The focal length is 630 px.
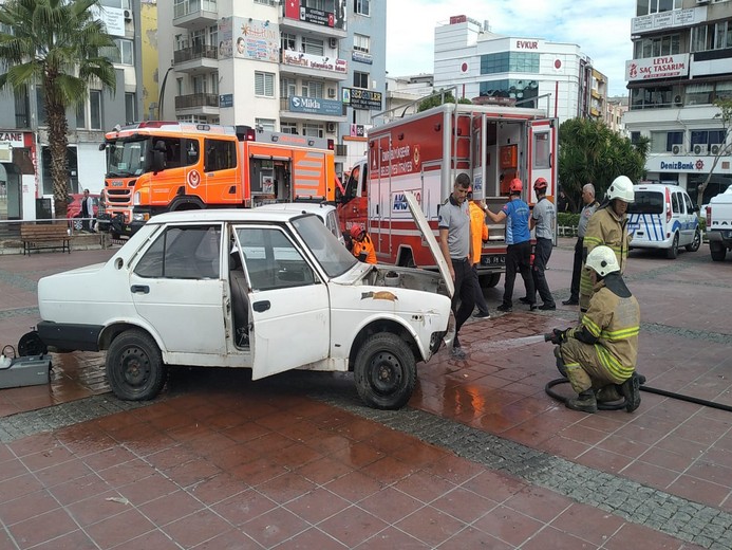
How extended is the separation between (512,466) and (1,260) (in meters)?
16.8

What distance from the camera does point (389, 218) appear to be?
11390 mm

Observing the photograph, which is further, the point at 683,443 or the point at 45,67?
the point at 45,67

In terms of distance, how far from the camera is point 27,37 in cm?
2179

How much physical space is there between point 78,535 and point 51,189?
33343 millimetres

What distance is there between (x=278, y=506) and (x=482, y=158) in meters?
6.80

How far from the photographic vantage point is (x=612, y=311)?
516 centimetres

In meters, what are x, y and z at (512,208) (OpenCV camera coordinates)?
(2.22, -1.00, 9.49)

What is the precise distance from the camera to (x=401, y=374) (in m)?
5.35

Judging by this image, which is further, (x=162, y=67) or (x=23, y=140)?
(x=162, y=67)

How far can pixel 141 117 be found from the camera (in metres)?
34.9

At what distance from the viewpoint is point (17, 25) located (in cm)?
2176

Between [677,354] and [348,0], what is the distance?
48.7 metres

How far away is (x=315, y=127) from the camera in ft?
155

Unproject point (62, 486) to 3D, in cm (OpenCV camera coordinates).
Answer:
(-201, 140, 417)

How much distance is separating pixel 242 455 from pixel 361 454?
2.87 feet

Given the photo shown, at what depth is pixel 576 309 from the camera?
33.0 ft

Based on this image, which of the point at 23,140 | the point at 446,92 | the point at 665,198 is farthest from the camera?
the point at 23,140

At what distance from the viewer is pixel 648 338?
8.12 meters

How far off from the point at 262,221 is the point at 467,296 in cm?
288

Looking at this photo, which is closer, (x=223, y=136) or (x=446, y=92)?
(x=446, y=92)

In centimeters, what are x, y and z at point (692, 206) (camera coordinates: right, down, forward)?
(971, -203, 1868)

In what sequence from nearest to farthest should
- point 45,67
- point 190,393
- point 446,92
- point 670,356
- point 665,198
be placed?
point 190,393, point 670,356, point 446,92, point 665,198, point 45,67
